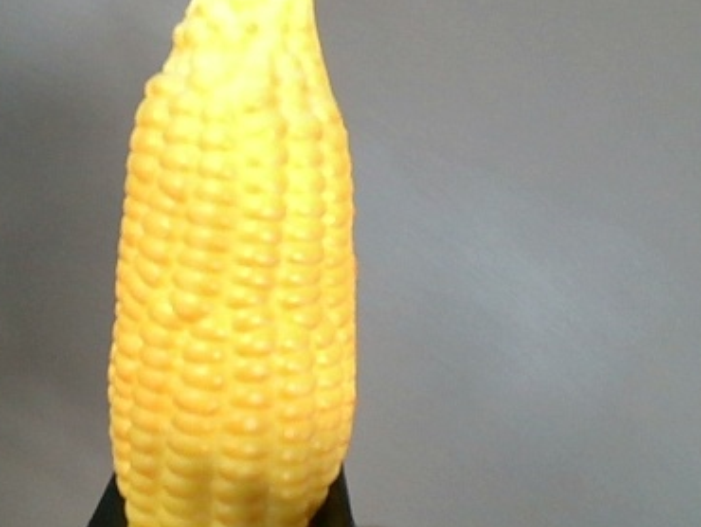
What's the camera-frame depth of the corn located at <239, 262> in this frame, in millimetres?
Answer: approx. 118 mm
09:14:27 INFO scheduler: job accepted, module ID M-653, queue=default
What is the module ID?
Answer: The module ID is M-653.
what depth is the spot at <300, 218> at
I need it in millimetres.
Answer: approx. 120 mm
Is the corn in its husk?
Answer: No, the corn has no husk over it and its kernels are exposed.
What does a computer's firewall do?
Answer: A firewall monitors network traffic and blocks connections that its rules don't allow.
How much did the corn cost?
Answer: I can't tell what the corn cost from a photo.
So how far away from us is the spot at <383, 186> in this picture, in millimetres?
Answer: approx. 333 mm
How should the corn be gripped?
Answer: Grip it gently but firmly around the middle so it doesn't slip or get damaged.
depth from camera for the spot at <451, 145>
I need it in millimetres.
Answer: approx. 336 mm
